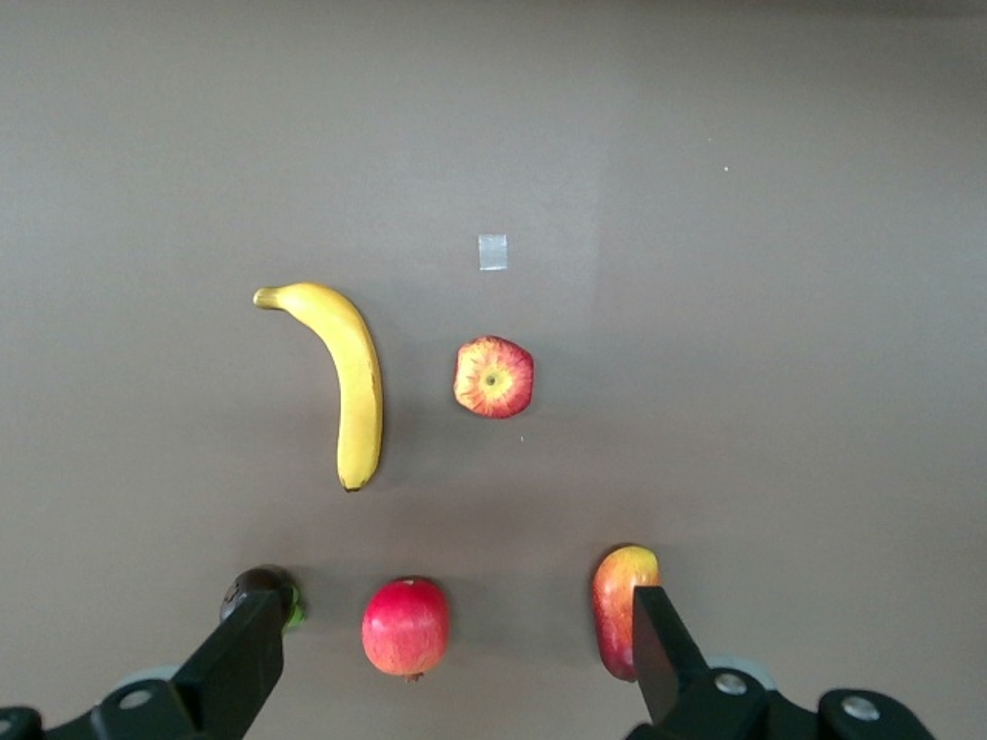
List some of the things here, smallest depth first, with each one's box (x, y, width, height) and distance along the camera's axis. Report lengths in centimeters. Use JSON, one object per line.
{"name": "red apple", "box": [453, 336, 81, 82], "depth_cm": 47.7}
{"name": "yellow banana", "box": [253, 282, 129, 210], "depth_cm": 49.5}
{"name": "red apple", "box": [362, 578, 88, 103], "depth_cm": 49.8}
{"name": "red apple", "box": [592, 544, 70, 137], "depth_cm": 51.9}
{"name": "clear tape square", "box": [478, 234, 29, 37], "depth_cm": 52.1}

